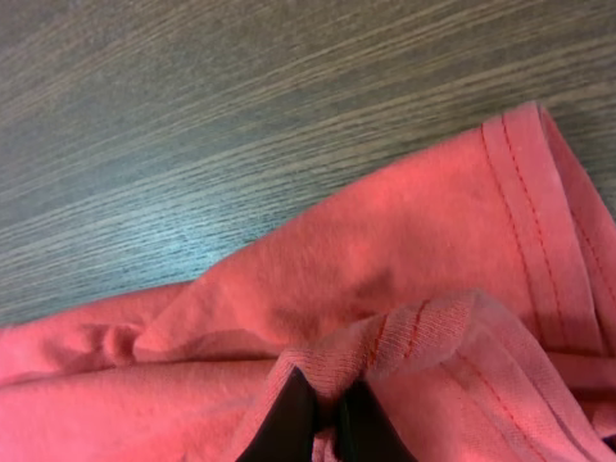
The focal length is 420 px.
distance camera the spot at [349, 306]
5 inches

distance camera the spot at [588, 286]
4 inches

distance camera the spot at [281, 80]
6 inches

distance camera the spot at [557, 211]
4 inches

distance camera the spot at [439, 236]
5 inches

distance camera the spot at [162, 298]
7 inches

